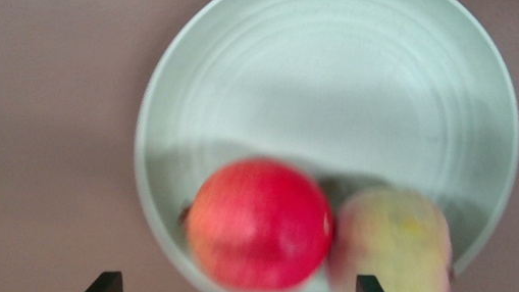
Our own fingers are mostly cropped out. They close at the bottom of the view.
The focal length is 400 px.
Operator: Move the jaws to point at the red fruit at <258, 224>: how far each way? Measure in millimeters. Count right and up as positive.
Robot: [+6, +14]
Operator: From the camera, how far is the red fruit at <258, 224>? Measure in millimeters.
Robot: 197
